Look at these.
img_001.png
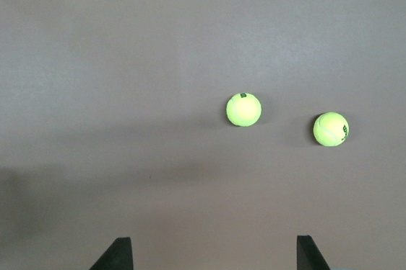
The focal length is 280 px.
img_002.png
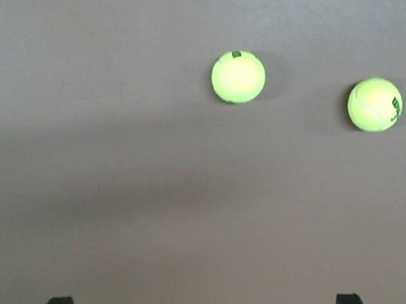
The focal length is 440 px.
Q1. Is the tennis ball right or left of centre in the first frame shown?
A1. right

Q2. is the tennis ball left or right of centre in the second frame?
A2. right

